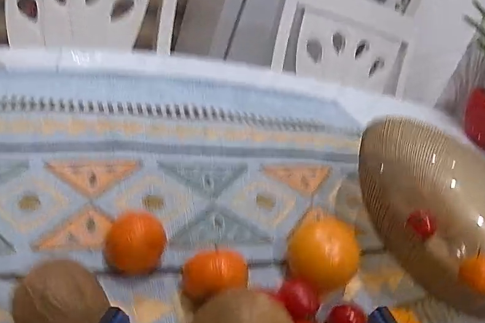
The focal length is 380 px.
Is the large round orange at pixel (x=134, y=245) more than 0.62 inches wide from edge to edge? yes
Assuming the camera doesn't move, which way should the large round orange at pixel (x=134, y=245) be pushed sideways so it sits in the horizontal centre of the image? right
